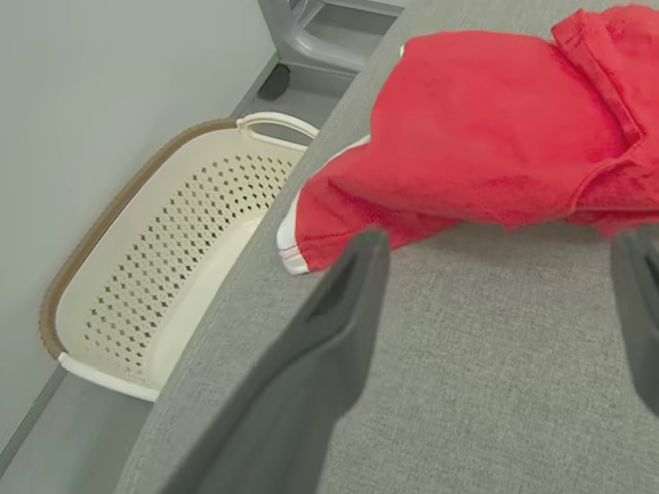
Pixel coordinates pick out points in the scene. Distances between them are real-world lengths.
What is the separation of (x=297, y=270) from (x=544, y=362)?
0.445 feet

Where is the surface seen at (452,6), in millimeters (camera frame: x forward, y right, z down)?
(419, 94, -189)

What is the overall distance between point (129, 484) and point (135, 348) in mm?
375

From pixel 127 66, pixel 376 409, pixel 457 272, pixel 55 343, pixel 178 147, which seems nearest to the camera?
pixel 376 409

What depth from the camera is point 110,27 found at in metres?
0.586

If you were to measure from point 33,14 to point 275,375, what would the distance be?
542mm

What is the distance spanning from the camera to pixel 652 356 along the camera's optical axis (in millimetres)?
74

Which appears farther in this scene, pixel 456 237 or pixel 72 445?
pixel 72 445

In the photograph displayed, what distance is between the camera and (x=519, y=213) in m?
0.220

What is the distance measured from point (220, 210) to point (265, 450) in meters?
0.671

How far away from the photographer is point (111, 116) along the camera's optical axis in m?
0.617

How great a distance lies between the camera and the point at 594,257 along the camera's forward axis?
25.6cm

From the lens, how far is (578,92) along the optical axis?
252 mm

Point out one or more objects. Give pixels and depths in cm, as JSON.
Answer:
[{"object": "basket", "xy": [166, 267], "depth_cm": 69.8}]

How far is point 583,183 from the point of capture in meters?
0.203

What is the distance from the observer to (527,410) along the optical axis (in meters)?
0.233

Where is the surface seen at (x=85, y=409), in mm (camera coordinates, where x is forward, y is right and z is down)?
(636, -237, 161)

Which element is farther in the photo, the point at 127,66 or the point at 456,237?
the point at 127,66
